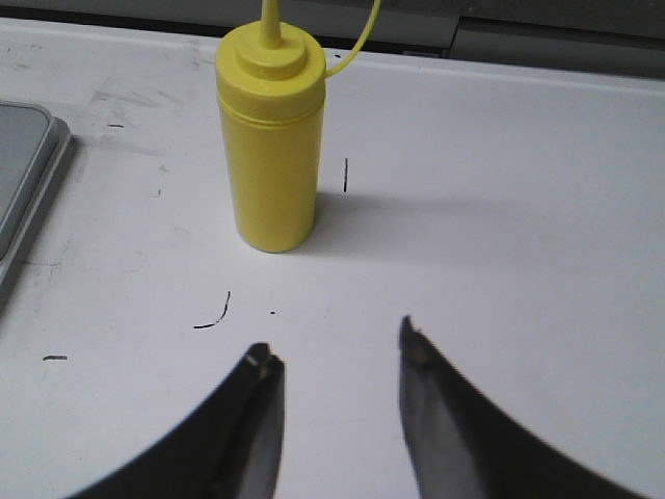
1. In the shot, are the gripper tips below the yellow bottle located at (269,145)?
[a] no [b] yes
[b] yes
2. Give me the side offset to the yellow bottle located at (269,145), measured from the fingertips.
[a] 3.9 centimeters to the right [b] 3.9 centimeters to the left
[b] 3.9 centimeters to the left
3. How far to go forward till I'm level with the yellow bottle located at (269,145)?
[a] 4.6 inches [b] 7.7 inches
[b] 7.7 inches
